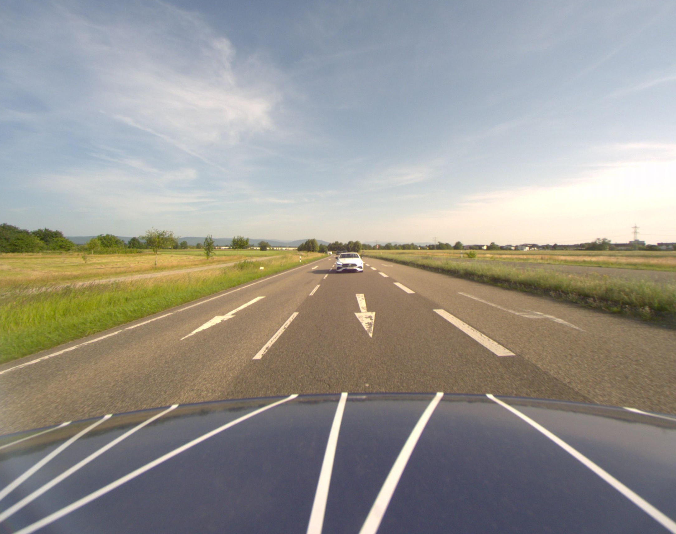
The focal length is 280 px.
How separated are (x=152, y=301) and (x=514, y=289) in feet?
42.6

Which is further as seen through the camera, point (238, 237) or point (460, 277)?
point (238, 237)

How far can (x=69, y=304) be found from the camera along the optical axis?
26.0 ft

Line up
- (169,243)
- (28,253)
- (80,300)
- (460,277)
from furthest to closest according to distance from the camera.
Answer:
1. (28,253)
2. (169,243)
3. (460,277)
4. (80,300)

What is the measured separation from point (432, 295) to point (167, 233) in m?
33.8

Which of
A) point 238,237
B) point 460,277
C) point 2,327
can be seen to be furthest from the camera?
point 238,237

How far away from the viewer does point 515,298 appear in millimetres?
8713

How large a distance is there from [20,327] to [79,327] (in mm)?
1574

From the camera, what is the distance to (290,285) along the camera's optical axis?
14.2m

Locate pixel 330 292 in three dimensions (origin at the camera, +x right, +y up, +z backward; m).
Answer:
(-0.29, -1.00, -11.49)

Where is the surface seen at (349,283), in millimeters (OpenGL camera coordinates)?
(571, -803, -14029)

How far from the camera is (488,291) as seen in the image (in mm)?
10048

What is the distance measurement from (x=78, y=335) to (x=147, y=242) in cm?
3304

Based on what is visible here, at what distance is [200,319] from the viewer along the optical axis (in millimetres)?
7704

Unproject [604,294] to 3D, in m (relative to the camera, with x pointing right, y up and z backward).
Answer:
(6.65, -0.67, -6.93)

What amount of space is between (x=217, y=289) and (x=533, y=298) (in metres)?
11.8

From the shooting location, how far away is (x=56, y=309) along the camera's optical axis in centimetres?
738

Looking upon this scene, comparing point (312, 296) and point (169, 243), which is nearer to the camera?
point (312, 296)

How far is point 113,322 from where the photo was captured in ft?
23.2

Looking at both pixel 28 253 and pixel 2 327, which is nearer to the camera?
pixel 2 327

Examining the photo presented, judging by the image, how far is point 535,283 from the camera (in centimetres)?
938

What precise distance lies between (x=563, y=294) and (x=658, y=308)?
89.1 inches

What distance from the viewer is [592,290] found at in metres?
7.36
